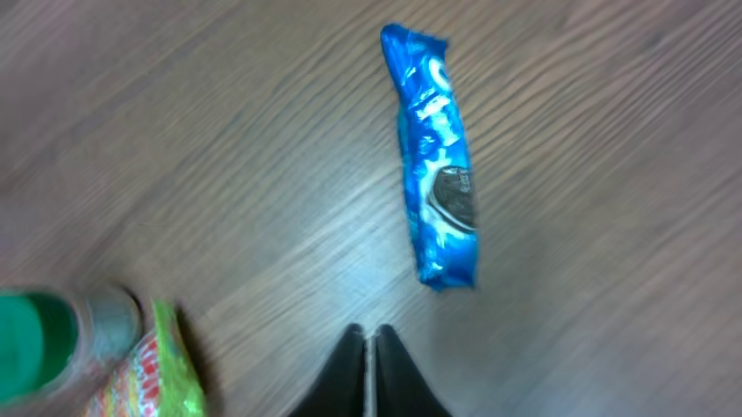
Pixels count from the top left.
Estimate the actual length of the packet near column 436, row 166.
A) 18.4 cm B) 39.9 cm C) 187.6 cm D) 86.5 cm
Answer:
A
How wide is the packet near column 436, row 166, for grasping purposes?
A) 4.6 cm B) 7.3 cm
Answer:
A
